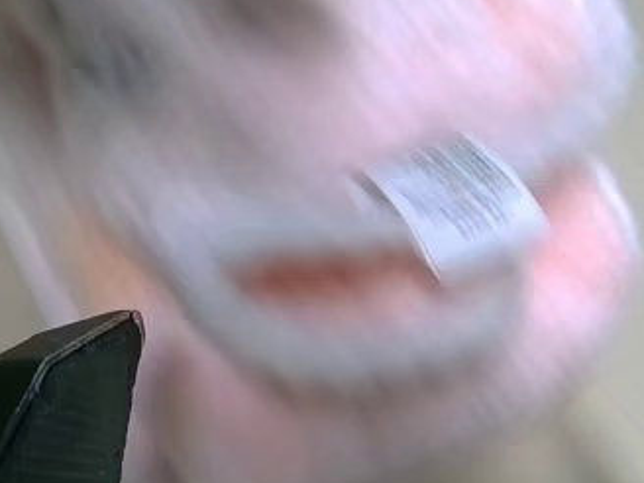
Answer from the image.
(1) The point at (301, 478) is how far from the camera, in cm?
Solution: 13.0 centimeters
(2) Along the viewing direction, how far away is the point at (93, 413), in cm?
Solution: 8.3 centimeters
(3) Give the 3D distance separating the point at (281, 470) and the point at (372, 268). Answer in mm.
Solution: 38 millimeters
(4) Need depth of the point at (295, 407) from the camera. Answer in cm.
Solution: 13.5 centimeters
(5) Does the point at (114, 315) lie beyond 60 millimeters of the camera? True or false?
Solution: True
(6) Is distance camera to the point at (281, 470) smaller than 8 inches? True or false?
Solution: True
